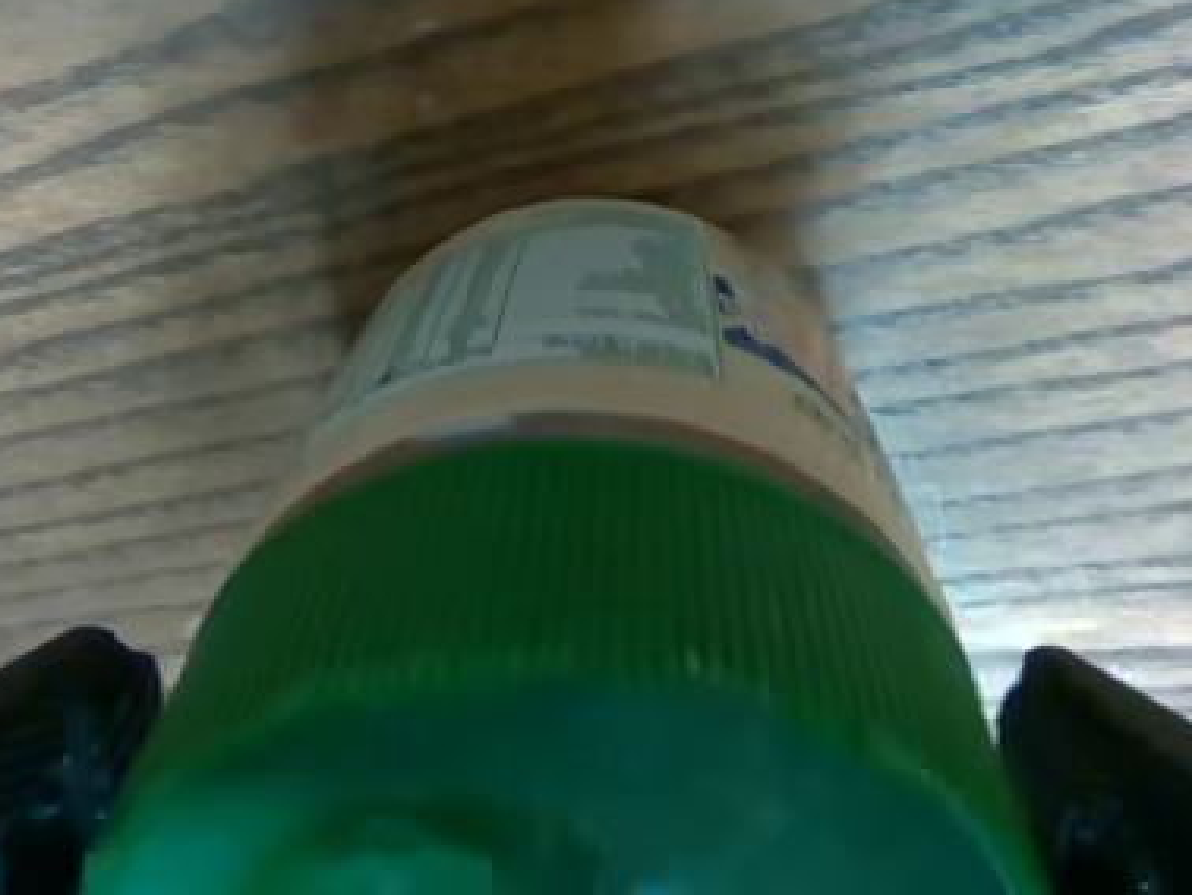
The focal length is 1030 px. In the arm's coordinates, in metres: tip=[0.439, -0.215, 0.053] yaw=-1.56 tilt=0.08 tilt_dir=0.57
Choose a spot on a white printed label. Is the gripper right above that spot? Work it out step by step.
White printed label: at (562, 307)
Where the gripper would land: (582, 425)
Offset right in the image ≈ -0.001 m
Offset up in the image ≈ 0.032 m
Image right, in the arm's axes = (cos(yaw), sin(yaw)) = (cos(-1.56), sin(-1.56)) = (0.011, -1.000)
Image up, in the arm's axes = (-sin(yaw), cos(yaw)) = (1.000, 0.011)
Move = offset right · image right + offset up · image up = -0.001 · (0.011, -1.000) + 0.032 · (1.000, 0.011) = (0.032, 0.001) m
Target = tip + move = (0.439, -0.215) + (0.032, 0.001) = (0.471, -0.214) m
Length of the move = √(0.032² + 0.001²) = 0.032 m
Lined up (within 0.02 m)? 0.032 ≥ 0.02, so no
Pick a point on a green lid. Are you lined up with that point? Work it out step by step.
Green lid: at (569, 612)
Where the gripper would land: (582, 425)
Offset right in the image ≈ 0.001 m
Offset up in the image ≈ 0.028 m (as if seen from straight overhead; perspective puts the point's pixel below the landing spot)
Image right, in the arm's axes = (cos(yaw), sin(yaw)) = (cos(-1.56), sin(-1.56)) = (0.011, -1.000)
Image up, in the arm's axes = (-sin(yaw), cos(yaw)) = (1.000, 0.011)
Move = offset right · image right + offset up · image up = 0.001 · (0.011, -1.000) + 0.028 · (1.000, 0.011) = (0.028, -0.001) m
Target = tip + move = (0.439, -0.215) + (0.028, -0.001) = (0.467, -0.216) m
Length of the move = √(0.028² + (-0.001)²) = 0.028 m
Lined up (within 0.02 m)? 0.028 ≥ 0.02, so no
